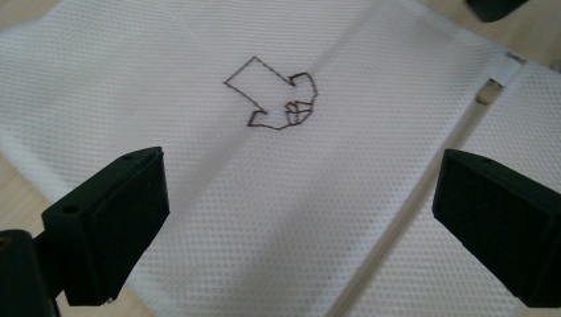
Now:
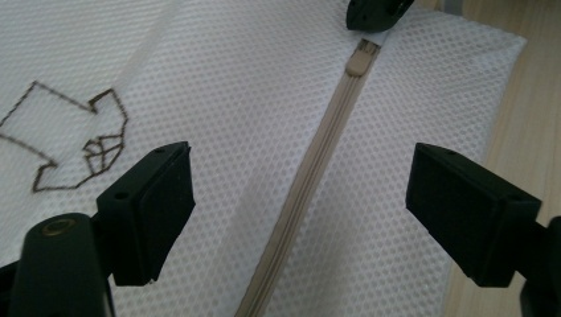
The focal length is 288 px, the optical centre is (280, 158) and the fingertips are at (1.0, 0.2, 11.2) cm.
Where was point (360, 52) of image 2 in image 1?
[489, 87]
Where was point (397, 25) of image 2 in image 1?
[519, 74]
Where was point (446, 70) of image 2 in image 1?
[554, 115]
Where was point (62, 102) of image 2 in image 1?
[271, 73]
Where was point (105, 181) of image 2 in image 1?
[298, 130]
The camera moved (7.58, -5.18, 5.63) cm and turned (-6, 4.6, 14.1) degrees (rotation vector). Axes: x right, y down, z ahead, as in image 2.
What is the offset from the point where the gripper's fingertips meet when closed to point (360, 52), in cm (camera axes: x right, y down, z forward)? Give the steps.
In image 1: (489, 87)
Lens distortion: small
Without the rotation = (489, 87) rotated by (6, -4.6, -14.1) degrees = (437, 13)
Disparity in x = 437 - 360 = 77 px
Pixels from centre = 437 - 280 = 157 px
Depth = (focal length * move right - pixels from centre * move ahead) / disparity = (288 * 7.58 - 157 * 5.63) / 77 = (2183.04 - 883.91) / 77 = 1299.13 / 77 = 16.9 cm
Right of the camera = (x - centre x) * depth / focal length = (360 - 280) * 16.9 / 288 = 4.7 cm
Down from the camera = (y - centre y) * depth / focal length = (52 - 158) * 16.9 / 288 = -6.2 cm
Offset = (right, down, depth) - fingertips = (4.7, -6.2, 16.9) - (1.0, 0.2, 11.2) = (3.7, -6.4, 5.7) cm
Is that point where the fingertips would close? no
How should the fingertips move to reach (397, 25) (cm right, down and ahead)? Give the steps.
In image 1: (519, 74)
Lens distortion: small
Without the rotation = (519, 74) rotated by (6, -4.6, -14.1) degrees = (462, -7)
Disparity in x = 462 - 397 = 65 px
Pixels from centre = 462 - 280 = 182 px
Depth = (focal length * move right - pixels from centre * move ahead) / disparity = (288 * 7.58 - 182 * 5.63) / 65 = (2183.04 - 1024.66) / 65 = 1158.38 / 65 = 17.8 cm
Right of the camera = (x - centre x) * depth / focal length = (397 - 280) * 17.8 / 288 = 7.2 cm
Down from the camera = (y - centre y) * depth / focal length = (25 - 158) * 17.8 / 288 = -8.2 cm
Offset = (right, down, depth) - fingertips = (7.2, -8.2, 17.8) - (1.0, 0.2, 11.2) = (6.2, -8.4, 6.6) cm
Is that point where the fingertips would close? no
